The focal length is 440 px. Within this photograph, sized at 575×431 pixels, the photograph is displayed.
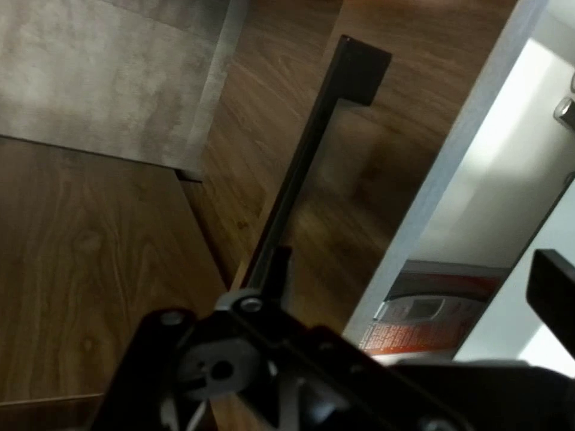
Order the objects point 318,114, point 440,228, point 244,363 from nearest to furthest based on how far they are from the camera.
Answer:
point 244,363
point 318,114
point 440,228

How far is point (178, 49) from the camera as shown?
0.92 m

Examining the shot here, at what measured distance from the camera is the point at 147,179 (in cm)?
86.2

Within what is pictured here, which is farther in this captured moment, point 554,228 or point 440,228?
point 440,228

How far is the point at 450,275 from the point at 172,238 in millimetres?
438

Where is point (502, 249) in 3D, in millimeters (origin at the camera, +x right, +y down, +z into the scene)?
(239, 38, 471)

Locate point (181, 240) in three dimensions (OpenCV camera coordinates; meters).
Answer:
(-0.166, 0.040, 0.710)

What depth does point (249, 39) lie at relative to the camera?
2.657 ft

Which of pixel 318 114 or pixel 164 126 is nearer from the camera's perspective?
pixel 318 114

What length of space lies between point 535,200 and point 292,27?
1.430ft

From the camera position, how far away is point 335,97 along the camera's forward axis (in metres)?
0.26

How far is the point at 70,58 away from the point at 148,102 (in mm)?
156

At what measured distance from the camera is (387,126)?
0.26m

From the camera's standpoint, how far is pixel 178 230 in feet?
2.42

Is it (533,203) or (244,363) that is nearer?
(244,363)

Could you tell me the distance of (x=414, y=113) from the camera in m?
0.24

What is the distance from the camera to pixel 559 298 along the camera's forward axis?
0.435 ft

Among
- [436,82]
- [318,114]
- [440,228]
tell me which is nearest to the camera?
[436,82]

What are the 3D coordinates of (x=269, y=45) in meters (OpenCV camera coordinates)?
(-0.028, -0.282, 0.735)

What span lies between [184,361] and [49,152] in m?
0.83

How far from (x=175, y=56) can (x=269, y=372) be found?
92.5cm

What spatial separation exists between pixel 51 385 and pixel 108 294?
0.14 metres

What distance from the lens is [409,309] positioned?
0.41 m
